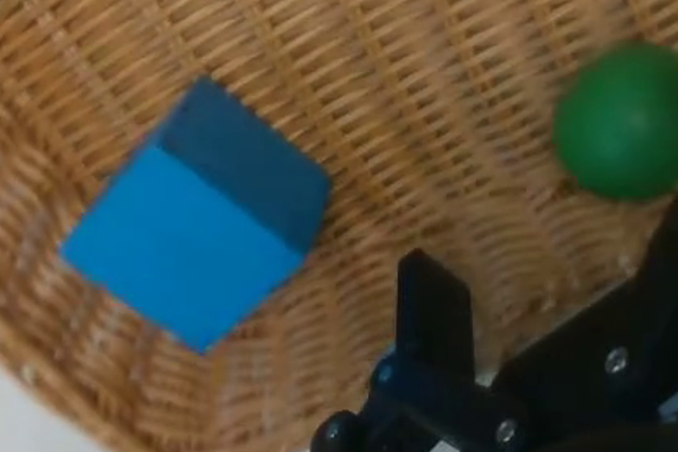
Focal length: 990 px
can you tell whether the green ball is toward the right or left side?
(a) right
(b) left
a
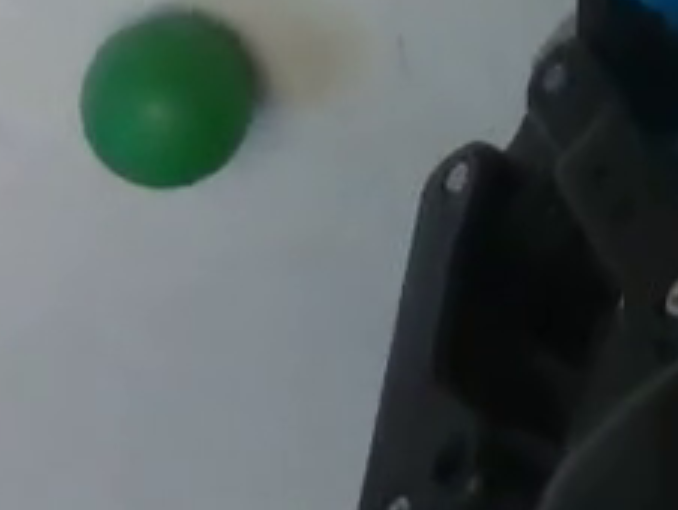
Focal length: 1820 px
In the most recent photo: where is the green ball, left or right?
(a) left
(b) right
a
